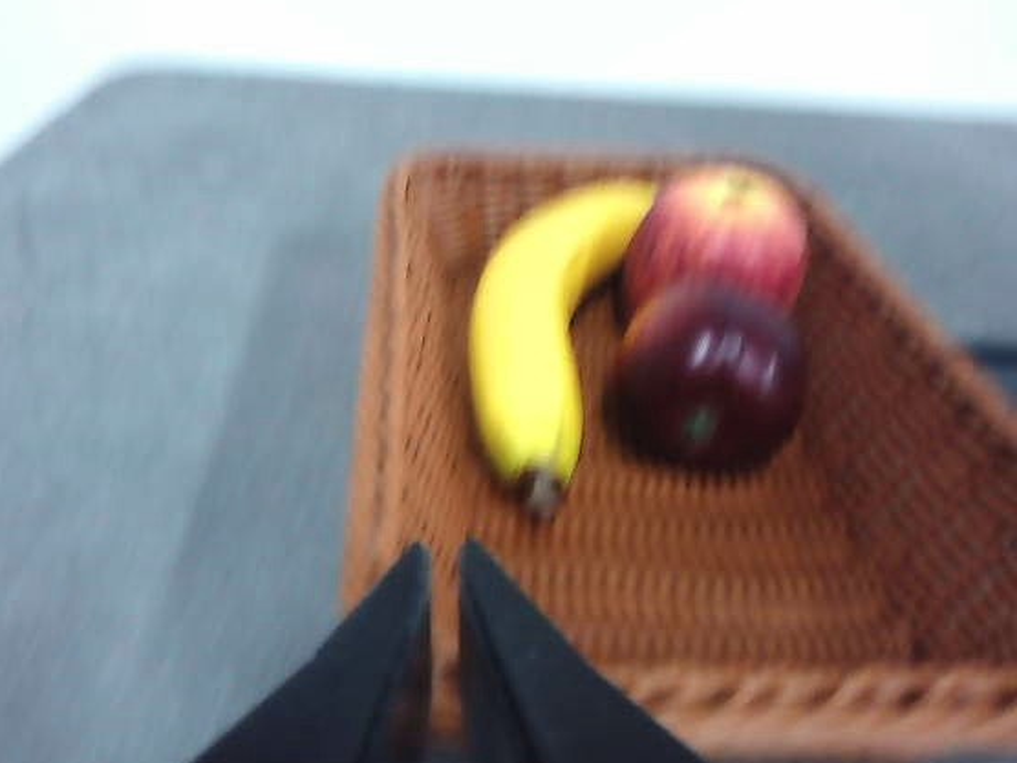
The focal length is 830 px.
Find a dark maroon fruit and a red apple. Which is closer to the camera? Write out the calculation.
Dark maroon fruit: at (706, 377), depth: about 27.7 cm
Red apple: at (721, 231), depth: about 32.3 cm
Compare the depths: 27.7 < 32.3
Closer: dark maroon fruit
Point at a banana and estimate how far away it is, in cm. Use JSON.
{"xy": [529, 339], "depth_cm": 30.2}
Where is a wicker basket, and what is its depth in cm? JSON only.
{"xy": [397, 366], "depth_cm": 25.6}
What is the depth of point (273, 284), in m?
0.419
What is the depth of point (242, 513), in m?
0.288
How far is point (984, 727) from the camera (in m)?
0.171
